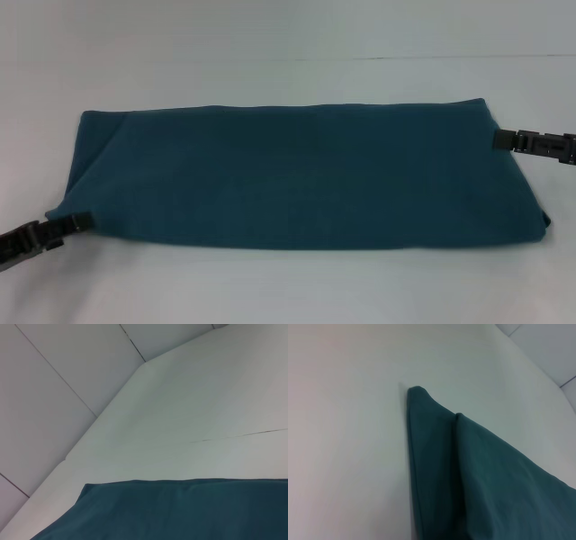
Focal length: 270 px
Which is nearer to the camera, would you say: pixel x=148, y=343 or the shirt at pixel x=180, y=508? Format: JSON Answer: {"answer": "shirt at pixel x=180, y=508"}
Depth reading at pixel x=167, y=448, in m? Format: JSON Answer: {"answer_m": 0.571}
Work out how far pixel x=243, y=446 is from the camera's viewpoint. I need it in m. Format: JSON Answer: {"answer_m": 0.438}
Pixel x=179, y=390 and pixel x=11, y=345: which is further from the camera? Format: JSON Answer: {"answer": "pixel x=11, y=345"}
pixel x=254, y=344 vs pixel x=38, y=344, which is further away
Format: JSON Answer: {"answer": "pixel x=38, y=344"}
